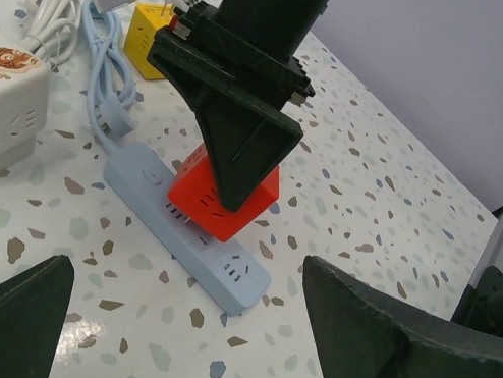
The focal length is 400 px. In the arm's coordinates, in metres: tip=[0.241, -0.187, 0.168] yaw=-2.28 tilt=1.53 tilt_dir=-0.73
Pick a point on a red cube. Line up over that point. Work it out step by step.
Red cube: at (223, 221)
Spot straight below the gripper: (97, 374)
Offset right in the image ≈ 0.064 m
Offset up in the image ≈ 0.098 m
Image right, in the arm's axes = (cos(yaw), sin(yaw)) = (cos(-2.28), sin(-2.28)) = (-0.651, -0.759)
Image up, in the arm's axes = (-sin(yaw), cos(yaw)) = (0.759, -0.651)
Move = offset right × image right + offset up × image up = 0.064 × (-0.651, -0.759) + 0.098 × (0.759, -0.651) = (0.033, -0.112) m
Goal = tip + move = (0.241, -0.187) + (0.033, -0.112) = (0.274, -0.299) m
Length of the move = √(0.033² + (-0.112)²) = 0.117 m
Already lined up (within 0.02 m)? 0.117 ≥ 0.02, so no
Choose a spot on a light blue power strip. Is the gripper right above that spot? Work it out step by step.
Light blue power strip: at (227, 271)
Spot straight below the gripper: (97, 374)
Offset right in the image ≈ 0.087 m
Offset up in the image ≈ 0.083 m
Image right, in the arm's axes = (cos(yaw), sin(yaw)) = (cos(-2.28), sin(-2.28)) = (-0.651, -0.759)
Image up, in the arm's axes = (-sin(yaw), cos(yaw)) = (0.759, -0.651)
Move = offset right × image right + offset up × image up = 0.087 × (-0.651, -0.759) + 0.083 × (0.759, -0.651) = (0.006, -0.120) m
Goal = tip + move = (0.241, -0.187) + (0.006, -0.120) = (0.247, -0.307) m
Length of the move = √(0.006² + (-0.120)²) = 0.120 m
Lined up (within 0.02 m)? 0.120 ≥ 0.02, so no
